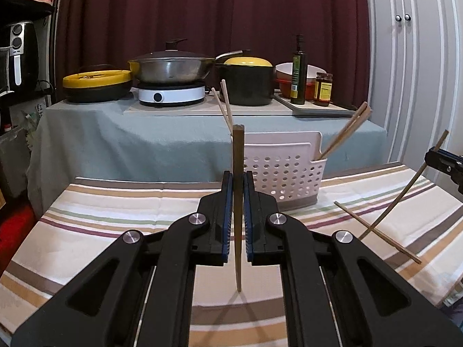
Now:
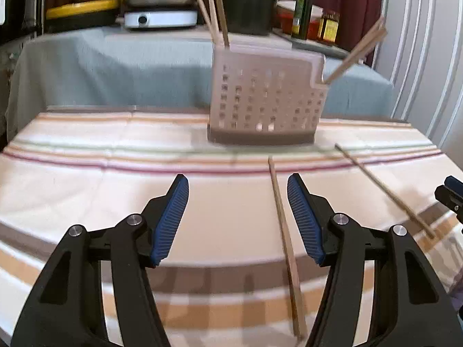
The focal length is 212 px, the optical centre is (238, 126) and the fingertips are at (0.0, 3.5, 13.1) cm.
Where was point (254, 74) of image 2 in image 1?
[266, 161]
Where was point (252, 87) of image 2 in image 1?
[265, 171]
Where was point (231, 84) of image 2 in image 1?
[249, 170]
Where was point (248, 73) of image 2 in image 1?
[261, 160]
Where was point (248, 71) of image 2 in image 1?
[261, 158]
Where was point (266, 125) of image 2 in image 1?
[278, 197]
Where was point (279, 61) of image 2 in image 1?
[283, 148]
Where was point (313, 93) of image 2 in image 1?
[313, 167]
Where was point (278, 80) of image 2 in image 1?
[284, 161]
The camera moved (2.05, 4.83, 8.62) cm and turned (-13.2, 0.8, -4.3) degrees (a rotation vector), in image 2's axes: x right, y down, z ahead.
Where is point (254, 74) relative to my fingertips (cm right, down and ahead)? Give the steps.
In image 1: (266, 161)
Lens distortion: small
With the camera's turn undone = (266, 161) rotated by (13.2, -0.8, 4.3) degrees = (262, 114)
Disparity in y = 114 - 74 = 40 px
Pixels from centre = 114 - 126 = -12 px
Depth = (focal length · move down - pixels from centre · move ahead) / disparity = (212 · 4.83 - (-12) · 8.62) / 40 = (1023.96 - (-103.44)) / 40 = 1127.4 / 40 = 28.2 cm
Right of the camera ≈ 2.2 cm
Down from the camera ≈ -7.0 cm
From the fingertips = (right, down, depth) - fingertips = (2.2, -7.0, 28.2) - (0.0, 3.5, 13.1) = (2.2, -10.5, 15.1) cm
Between the fingers? no
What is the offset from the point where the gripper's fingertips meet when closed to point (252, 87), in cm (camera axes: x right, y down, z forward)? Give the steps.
In image 1: (265, 171)
Lens distortion: small
With the camera's turn undone = (265, 171) rotated by (13.2, -0.8, 4.3) degrees = (260, 123)
Disparity in y = 123 - 87 = 36 px
Pixels from centre = 123 - 126 = -3 px
Depth = (focal length · move down - pixels from centre · move ahead) / disparity = (212 · 4.83 - (-3) · 8.62) / 36 = (1023.96 - (-25.86)) / 36 = 1049.82 / 36 = 29.2 cm
Right of the camera = (x - centre x) · depth / focal length = (252 - 238) · 29.2 / 212 = 1.9 cm
Down from the camera = (y - centre y) · depth / focal length = (87 - 126) · 29.2 / 212 = -5.4 cm
From the fingertips = (right, down, depth) - fingertips = (1.9, -5.4, 29.2) - (0.0, 3.5, 13.1) = (1.9, -8.9, 16.1) cm
Between the fingers? no
